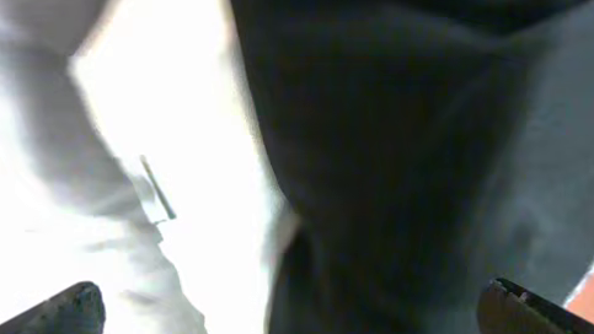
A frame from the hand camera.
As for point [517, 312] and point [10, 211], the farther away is point [10, 211].
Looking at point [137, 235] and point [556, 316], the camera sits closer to point [556, 316].
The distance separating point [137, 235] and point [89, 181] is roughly 2.8 cm.
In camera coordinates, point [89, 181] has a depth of 15.1 cm.
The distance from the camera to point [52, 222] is 15.2 cm.
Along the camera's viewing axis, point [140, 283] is 16.7 cm out.
